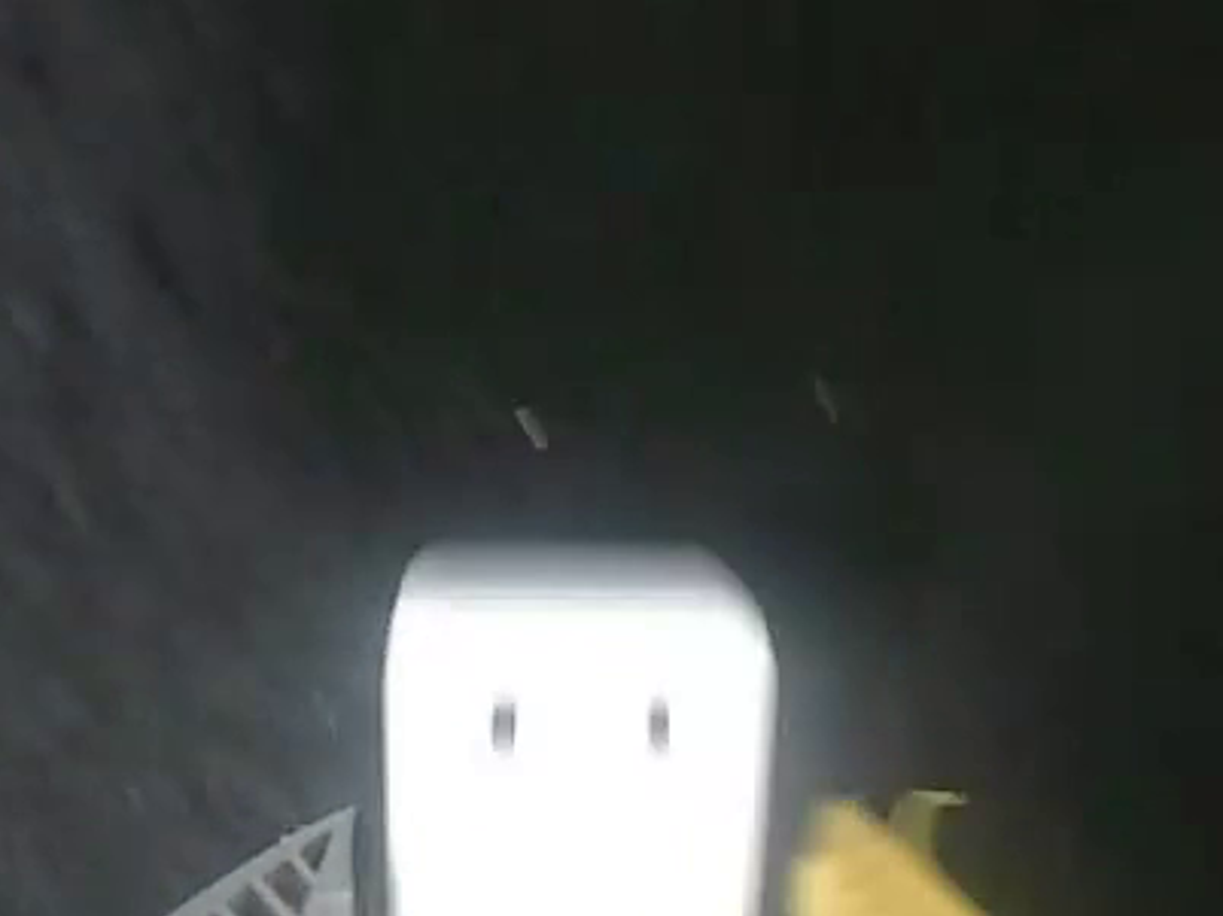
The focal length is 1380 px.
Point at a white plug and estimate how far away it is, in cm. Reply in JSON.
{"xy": [579, 692], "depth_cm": 11.4}
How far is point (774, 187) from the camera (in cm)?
13.1
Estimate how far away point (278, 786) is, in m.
0.156
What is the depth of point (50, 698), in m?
0.151
